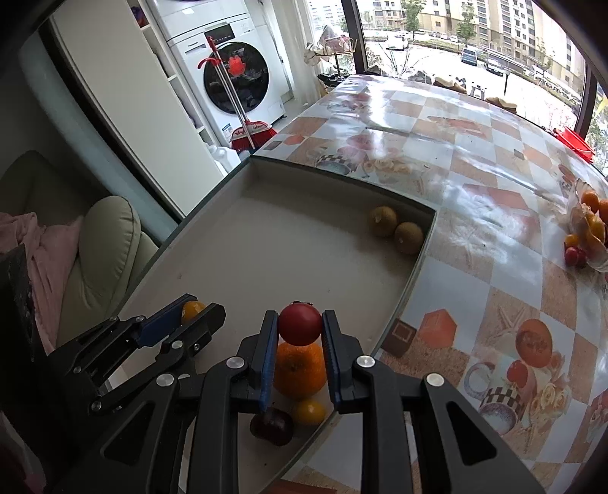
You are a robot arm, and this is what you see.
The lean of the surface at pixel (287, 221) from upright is 88°.
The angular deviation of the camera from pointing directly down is 35°.
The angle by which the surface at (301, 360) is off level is 18°.
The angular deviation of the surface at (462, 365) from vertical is 90°.
